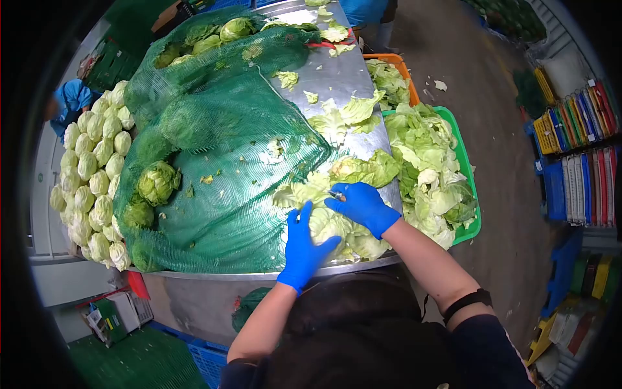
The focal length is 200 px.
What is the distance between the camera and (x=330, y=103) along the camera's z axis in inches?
20.69

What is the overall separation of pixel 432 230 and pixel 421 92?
1.463m

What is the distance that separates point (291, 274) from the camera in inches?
13.50

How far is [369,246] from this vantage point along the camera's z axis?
49.4cm

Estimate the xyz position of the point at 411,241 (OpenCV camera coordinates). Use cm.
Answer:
(14.4, 7.8, 31.8)

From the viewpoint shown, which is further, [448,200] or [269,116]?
[448,200]

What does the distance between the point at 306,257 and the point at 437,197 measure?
1.994 feet

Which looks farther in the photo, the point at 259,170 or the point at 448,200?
the point at 448,200

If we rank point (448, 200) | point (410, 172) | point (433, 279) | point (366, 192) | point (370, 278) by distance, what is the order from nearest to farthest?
point (433, 279), point (366, 192), point (370, 278), point (410, 172), point (448, 200)

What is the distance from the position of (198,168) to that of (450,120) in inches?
42.00

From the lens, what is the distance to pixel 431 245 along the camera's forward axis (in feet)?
0.997

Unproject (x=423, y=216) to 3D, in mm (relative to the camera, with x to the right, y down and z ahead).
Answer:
(321, 68, 618)

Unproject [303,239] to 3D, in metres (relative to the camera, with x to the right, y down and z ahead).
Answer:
(-0.046, 0.082, 0.372)

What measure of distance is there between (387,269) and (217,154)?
1.908ft

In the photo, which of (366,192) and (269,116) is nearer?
(366,192)

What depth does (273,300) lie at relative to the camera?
311 mm

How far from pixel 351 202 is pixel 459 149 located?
0.734 metres

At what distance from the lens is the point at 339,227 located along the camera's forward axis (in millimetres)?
408

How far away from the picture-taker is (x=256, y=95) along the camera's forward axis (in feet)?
1.546

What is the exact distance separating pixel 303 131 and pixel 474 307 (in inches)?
21.79

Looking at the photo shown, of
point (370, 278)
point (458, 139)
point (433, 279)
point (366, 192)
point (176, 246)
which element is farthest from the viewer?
point (458, 139)

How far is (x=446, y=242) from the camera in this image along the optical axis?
2.143 ft

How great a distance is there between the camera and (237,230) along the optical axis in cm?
52.1
